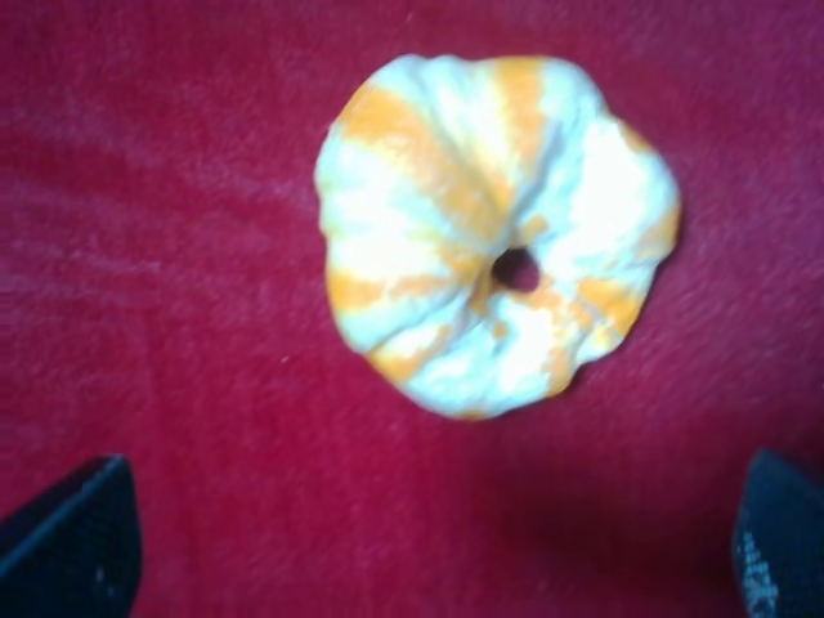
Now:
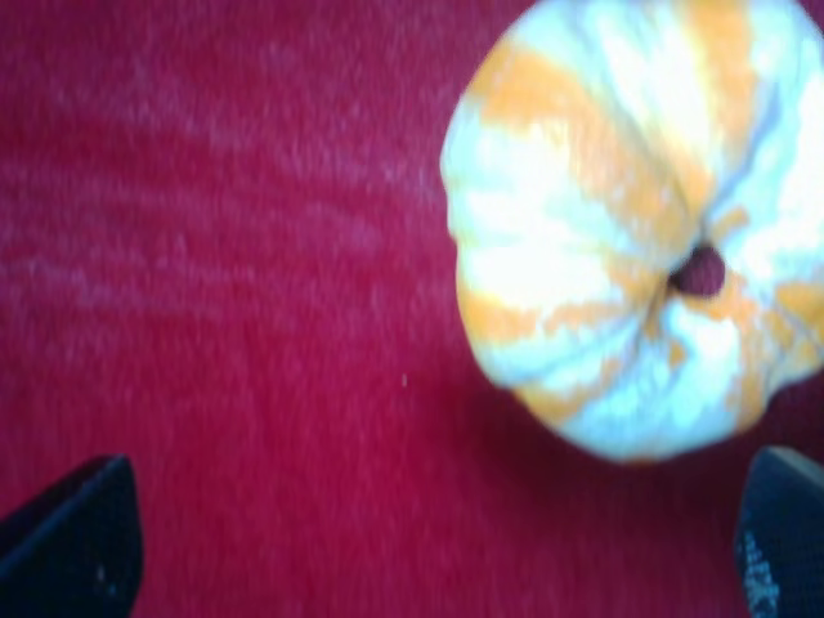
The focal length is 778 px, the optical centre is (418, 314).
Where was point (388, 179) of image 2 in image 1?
[276, 194]
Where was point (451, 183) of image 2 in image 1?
[322, 187]
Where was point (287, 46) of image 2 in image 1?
[197, 83]
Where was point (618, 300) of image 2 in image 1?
[447, 275]
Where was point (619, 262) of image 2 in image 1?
[447, 246]
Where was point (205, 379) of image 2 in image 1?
[109, 358]
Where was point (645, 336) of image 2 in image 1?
[474, 313]
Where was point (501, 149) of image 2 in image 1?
[360, 159]
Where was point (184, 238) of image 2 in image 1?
[99, 236]
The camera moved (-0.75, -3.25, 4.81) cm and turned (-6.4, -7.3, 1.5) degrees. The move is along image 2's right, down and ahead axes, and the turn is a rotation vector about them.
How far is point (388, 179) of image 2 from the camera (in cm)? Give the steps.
Match in image 1: (276, 194)
Lens distortion: small
Corrected for the turn = (276, 194) rotated by (6.4, 7.3, -1.5) degrees = (370, 108)
Disparity in y = 108 − 179 = -71 px
Pixels from centre = 108 − 314 = -206 px
Depth = (focal length × move down − pixels from centre × move ahead) / disparity = (778 × (-3.25) − (-206) × 4.81) / (-71) = (-2528.5 − (-990.86)) / (-71) = -1537.64 / (-71) = 21.7 cm
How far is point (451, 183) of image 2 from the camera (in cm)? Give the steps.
Match in image 1: (322, 187)
Lens distortion: small
Corrected for the turn = (322, 187) rotated by (6.4, 7.3, -1.5) degrees = (416, 98)
Disparity in y = 98 − 183 = -85 px
Pixels from centre = 98 − 314 = -216 px
Depth = (focal length × move down − pixels from centre × move ahead) / disparity = (778 × (-3.25) − (-216) × 4.81) / (-85) = (-2528.5 − (-1038.96)) / (-85) = -1489.54 / (-85) = 17.5 cm
